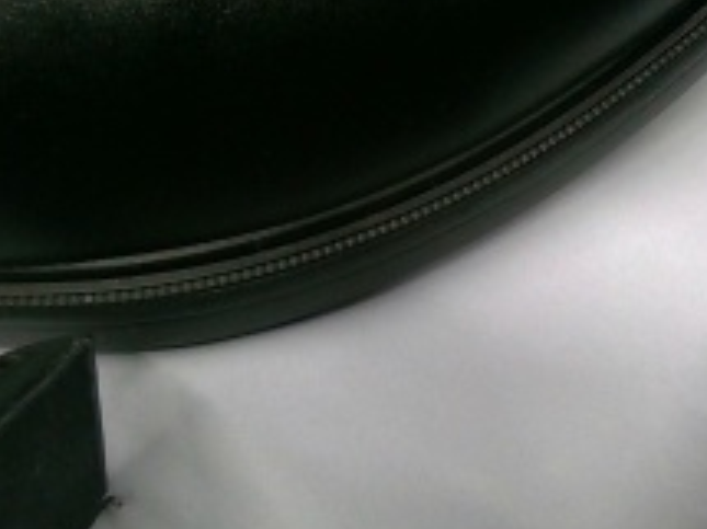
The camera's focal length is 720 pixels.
Which is the more faraway one, the surface at (705, 37) or the surface at (225, 93)?
a. the surface at (225, 93) b. the surface at (705, 37)
Answer: b. the surface at (705, 37)
How far off is the surface at (396, 366) from the surface at (103, 277)?
a. 4.4 cm b. 1.0 cm c. 2.1 cm d. 9.2 cm
Answer: a. 4.4 cm
How far off is the surface at (103, 277) from whoever took this picture?
a. 3.0 cm b. 9.5 cm c. 6.4 cm d. 4.4 cm
Answer: b. 9.5 cm
How long would a straight line from the surface at (103, 481) to the surface at (596, 146) be?
a. 4.2 cm b. 8.6 cm c. 1.0 cm d. 2.1 cm
Answer: b. 8.6 cm
